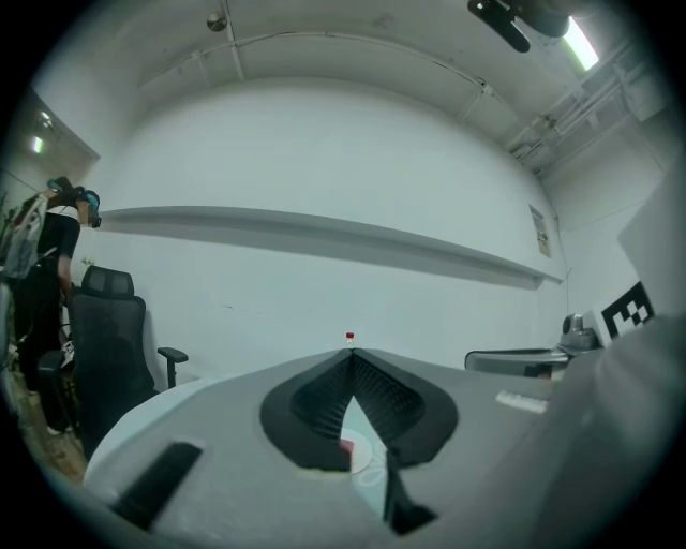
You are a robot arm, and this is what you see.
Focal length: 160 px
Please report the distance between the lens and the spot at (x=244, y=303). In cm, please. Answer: 78.9 cm from the camera.
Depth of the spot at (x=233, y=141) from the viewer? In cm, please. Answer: It's about 75.0 cm away.
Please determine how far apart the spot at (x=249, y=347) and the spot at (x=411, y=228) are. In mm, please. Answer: About 1080 mm apart.
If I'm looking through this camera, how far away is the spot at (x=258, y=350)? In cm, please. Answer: Estimated at 76.2 cm.
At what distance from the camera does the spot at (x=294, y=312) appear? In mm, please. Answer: 820 mm, roughly.
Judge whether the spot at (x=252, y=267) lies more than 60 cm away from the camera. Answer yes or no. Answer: yes
